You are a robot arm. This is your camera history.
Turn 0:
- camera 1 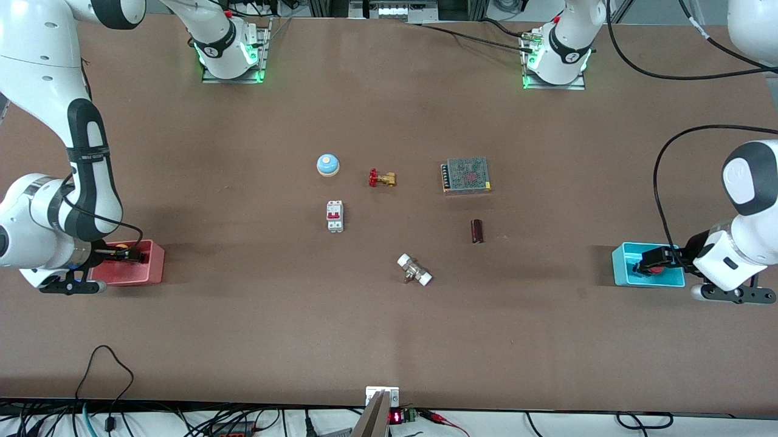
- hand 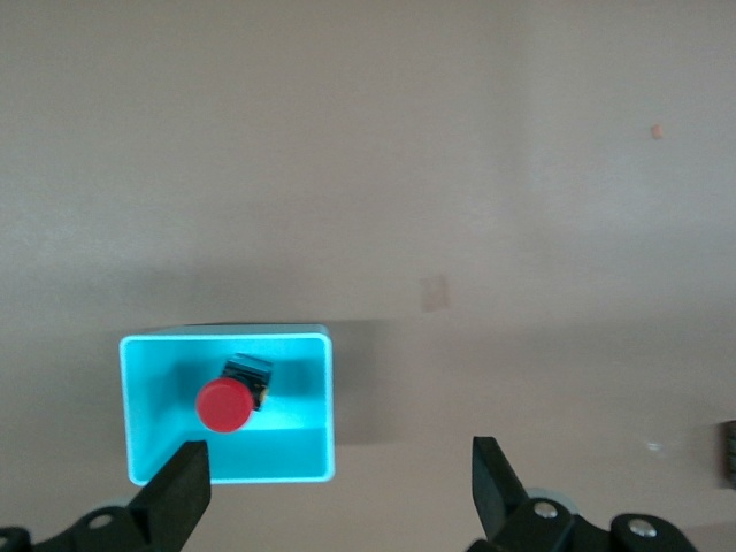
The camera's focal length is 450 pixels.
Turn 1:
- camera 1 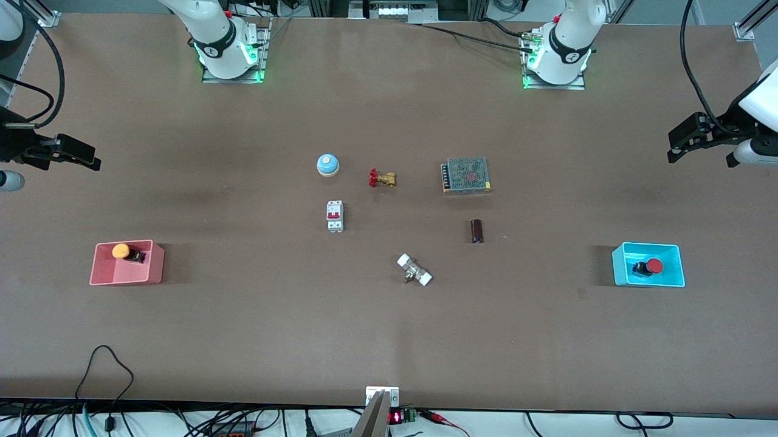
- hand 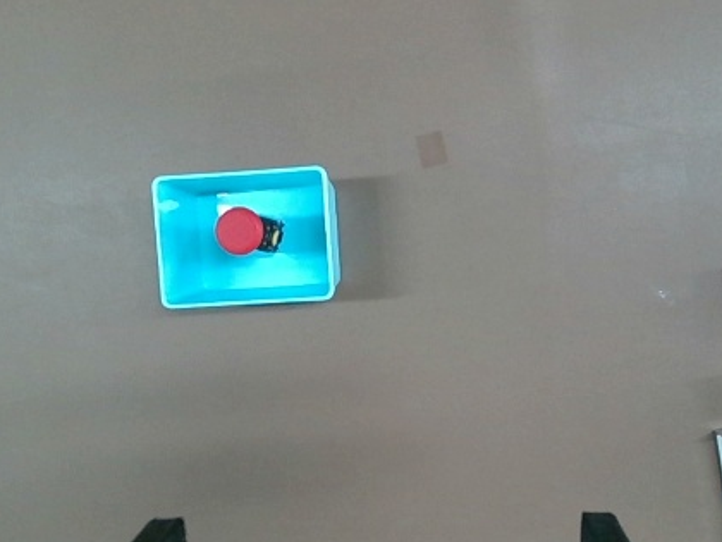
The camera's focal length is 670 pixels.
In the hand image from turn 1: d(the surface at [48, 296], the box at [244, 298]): 21.1 cm
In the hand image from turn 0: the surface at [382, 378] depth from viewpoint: 38.2 cm
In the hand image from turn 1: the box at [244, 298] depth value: 56.8 cm
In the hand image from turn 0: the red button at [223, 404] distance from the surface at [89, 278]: 17.1 cm
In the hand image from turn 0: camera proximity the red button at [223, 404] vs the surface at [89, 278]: the red button at [223, 404]
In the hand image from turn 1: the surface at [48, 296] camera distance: 65.2 cm
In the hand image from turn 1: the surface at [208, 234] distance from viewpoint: 62.5 cm
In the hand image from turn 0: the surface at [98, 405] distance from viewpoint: 37.5 cm
